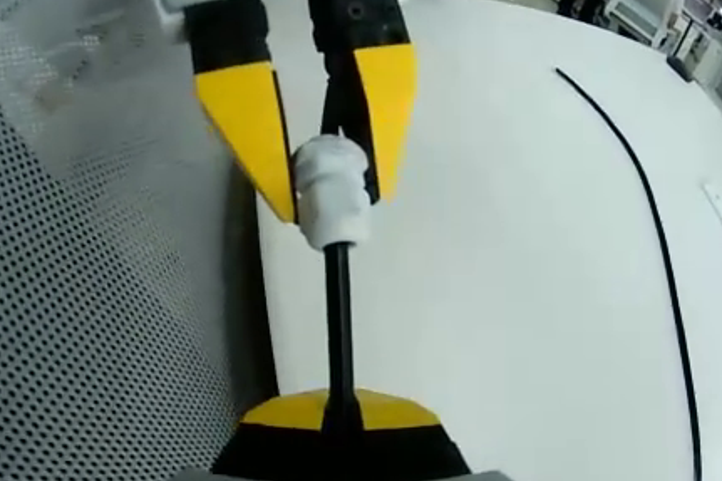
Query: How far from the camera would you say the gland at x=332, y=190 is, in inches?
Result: approximately 4.1 in
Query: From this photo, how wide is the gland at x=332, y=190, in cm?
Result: approximately 2.2 cm
